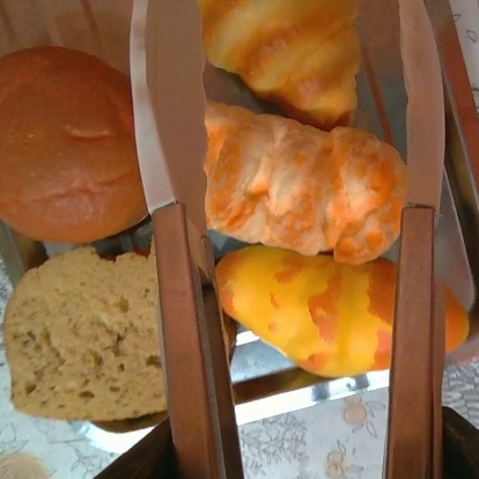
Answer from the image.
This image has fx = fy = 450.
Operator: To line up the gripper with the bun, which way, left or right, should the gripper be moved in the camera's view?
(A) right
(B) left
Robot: B
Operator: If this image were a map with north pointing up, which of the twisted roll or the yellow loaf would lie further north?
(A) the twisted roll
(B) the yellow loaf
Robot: A
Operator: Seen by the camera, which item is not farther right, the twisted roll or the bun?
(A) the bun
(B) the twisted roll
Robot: A
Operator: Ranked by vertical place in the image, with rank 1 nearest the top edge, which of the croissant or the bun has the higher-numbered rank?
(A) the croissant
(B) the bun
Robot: B
